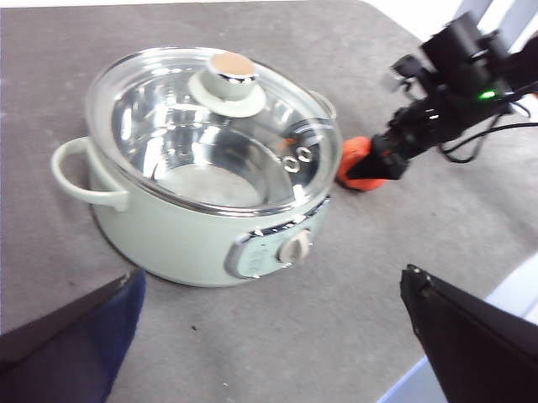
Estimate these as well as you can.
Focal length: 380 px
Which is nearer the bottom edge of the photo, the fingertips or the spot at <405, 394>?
the spot at <405, 394>
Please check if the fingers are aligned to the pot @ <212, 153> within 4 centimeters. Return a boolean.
false
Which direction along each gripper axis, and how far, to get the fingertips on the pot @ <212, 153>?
left: 8.1 centimeters, down: 4.2 centimeters, forward: 37.0 centimeters
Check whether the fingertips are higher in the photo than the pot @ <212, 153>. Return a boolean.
false
